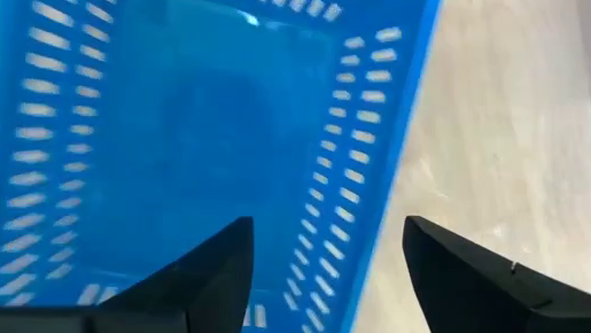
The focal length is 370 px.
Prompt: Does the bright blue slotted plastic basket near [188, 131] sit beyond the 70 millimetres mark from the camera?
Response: Yes

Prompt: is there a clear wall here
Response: No

